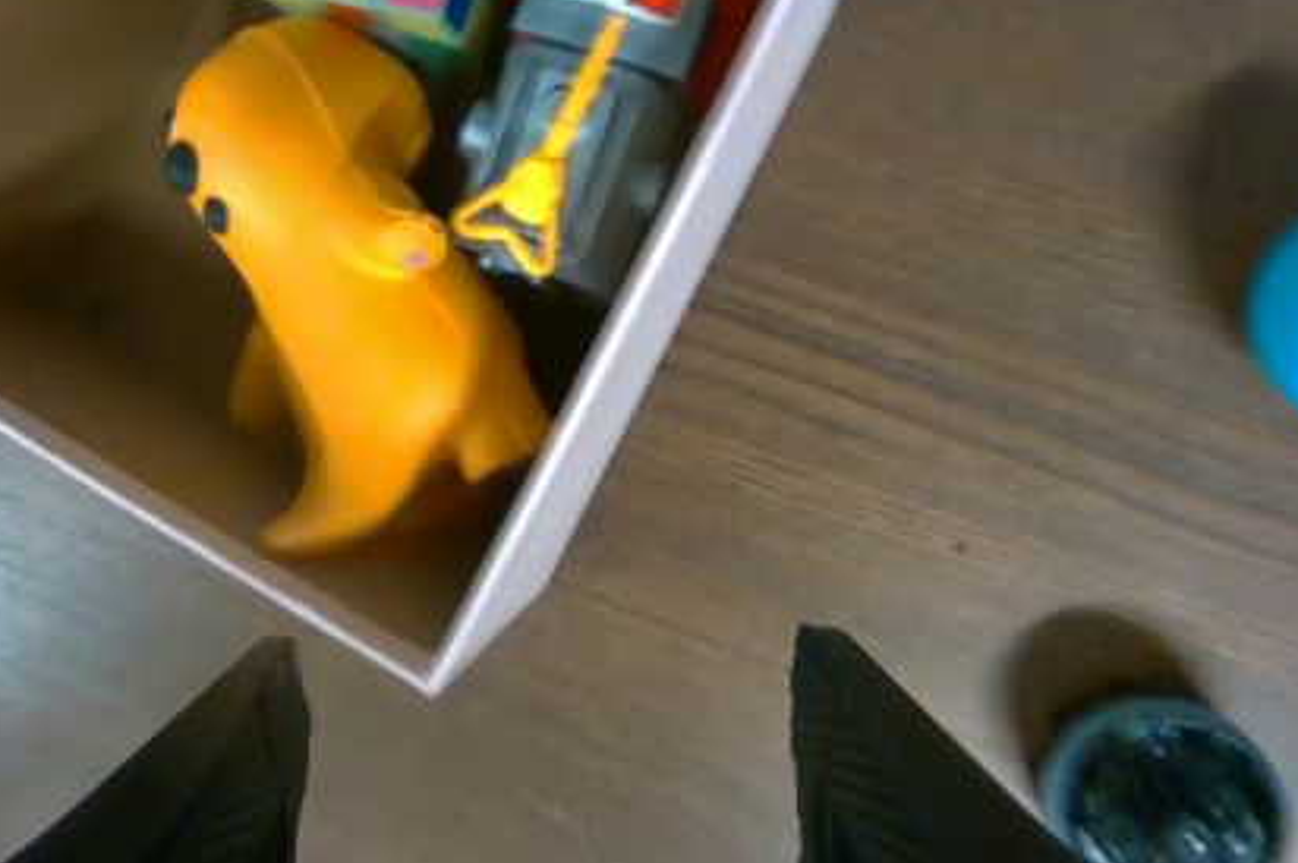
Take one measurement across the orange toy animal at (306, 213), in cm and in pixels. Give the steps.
Actual size ≈ 12.5 cm
Opposite edges: (240, 35), (411, 492)
Size in pixels = √((411 - 240)² + (492 - 35)²) = 488 px
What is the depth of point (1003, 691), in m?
0.27
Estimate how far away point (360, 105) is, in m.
0.26
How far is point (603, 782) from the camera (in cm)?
29.3
